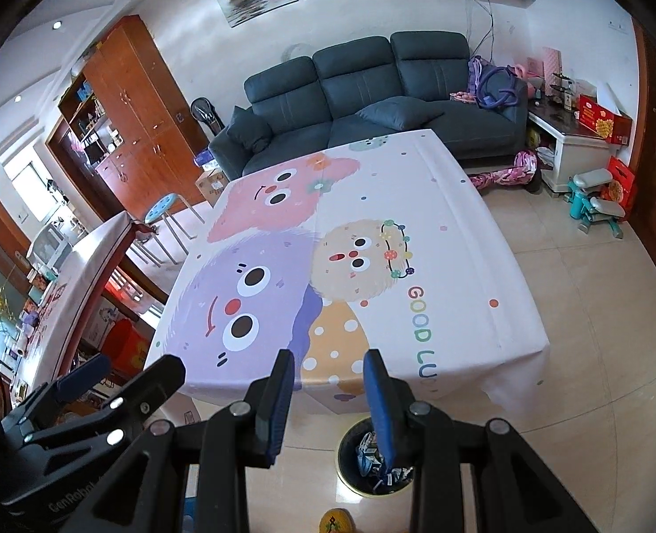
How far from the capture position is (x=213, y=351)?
38.0 cm

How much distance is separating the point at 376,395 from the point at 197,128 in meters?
2.777

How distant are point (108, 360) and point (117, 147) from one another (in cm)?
302.3

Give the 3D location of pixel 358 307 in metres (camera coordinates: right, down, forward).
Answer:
(0.040, 0.054, 0.353)

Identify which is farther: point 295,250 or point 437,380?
point 295,250

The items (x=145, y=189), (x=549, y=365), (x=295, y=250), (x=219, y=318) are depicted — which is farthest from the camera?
(x=145, y=189)

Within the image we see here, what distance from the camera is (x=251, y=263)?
0.490 metres

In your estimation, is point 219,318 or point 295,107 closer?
point 219,318

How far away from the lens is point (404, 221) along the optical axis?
0.437 metres

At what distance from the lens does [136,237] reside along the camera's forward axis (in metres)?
1.097

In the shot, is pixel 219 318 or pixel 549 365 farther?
pixel 549 365

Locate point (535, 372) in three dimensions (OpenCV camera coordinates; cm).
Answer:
(26.2, 12.8, 24.6)

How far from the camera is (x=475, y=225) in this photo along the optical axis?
1.253 ft

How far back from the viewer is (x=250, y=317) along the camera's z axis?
0.402 metres

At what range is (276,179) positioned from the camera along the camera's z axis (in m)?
0.706

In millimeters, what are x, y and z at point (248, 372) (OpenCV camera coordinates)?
(-108, 143, 335)

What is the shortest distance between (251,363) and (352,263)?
0.680ft

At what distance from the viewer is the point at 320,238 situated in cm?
47.3

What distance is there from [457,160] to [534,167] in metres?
0.475

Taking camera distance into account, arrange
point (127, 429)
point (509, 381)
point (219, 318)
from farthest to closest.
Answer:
point (219, 318), point (509, 381), point (127, 429)

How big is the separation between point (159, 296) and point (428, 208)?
149.8 centimetres

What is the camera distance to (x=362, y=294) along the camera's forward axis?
0.364 metres

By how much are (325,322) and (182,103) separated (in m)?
2.615
